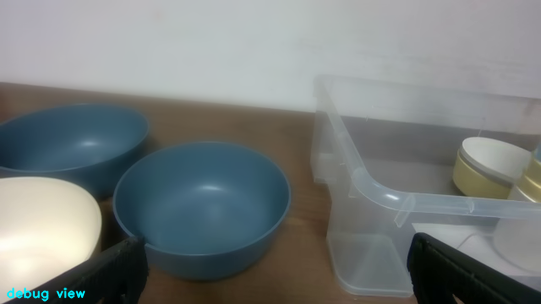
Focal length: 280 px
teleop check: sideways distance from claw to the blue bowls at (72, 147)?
11.3 inches to the left.
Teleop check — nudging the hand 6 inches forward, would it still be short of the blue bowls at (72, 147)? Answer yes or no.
Yes
